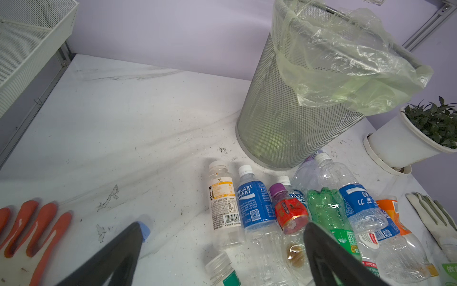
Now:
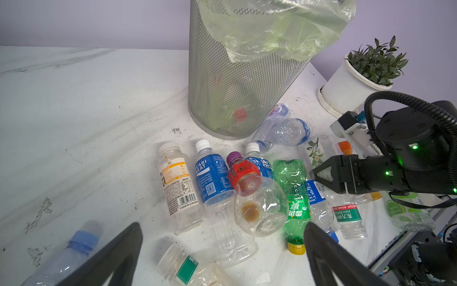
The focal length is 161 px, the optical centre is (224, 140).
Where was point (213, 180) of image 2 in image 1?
[258, 207]
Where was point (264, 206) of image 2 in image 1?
hidden
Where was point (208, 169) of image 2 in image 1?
[254, 195]
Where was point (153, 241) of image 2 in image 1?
[192, 249]
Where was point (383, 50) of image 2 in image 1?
[449, 110]
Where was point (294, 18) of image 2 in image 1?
[371, 81]
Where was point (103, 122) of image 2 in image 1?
[165, 130]
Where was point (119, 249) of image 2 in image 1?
on the gripper
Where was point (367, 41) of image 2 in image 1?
[429, 98]
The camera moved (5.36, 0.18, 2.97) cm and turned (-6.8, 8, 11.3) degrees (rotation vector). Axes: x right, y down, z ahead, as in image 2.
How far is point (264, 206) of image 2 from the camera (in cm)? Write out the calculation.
In image 1: hidden, so can't triangulate
Depth: about 24.0 cm
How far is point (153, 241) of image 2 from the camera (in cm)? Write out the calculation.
In image 1: (192, 249)
Lens distortion: small, but non-square pixels can throw off triangulation
Depth: about 26.5 cm
